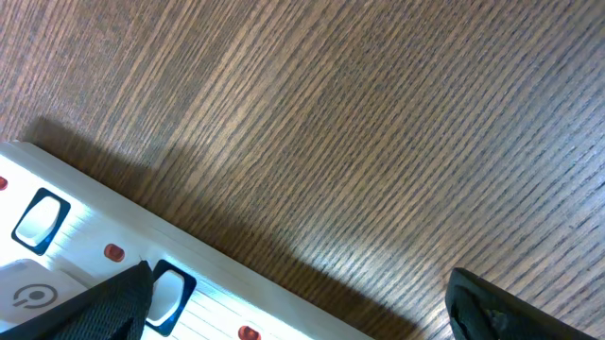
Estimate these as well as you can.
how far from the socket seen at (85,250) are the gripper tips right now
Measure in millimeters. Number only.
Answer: 77
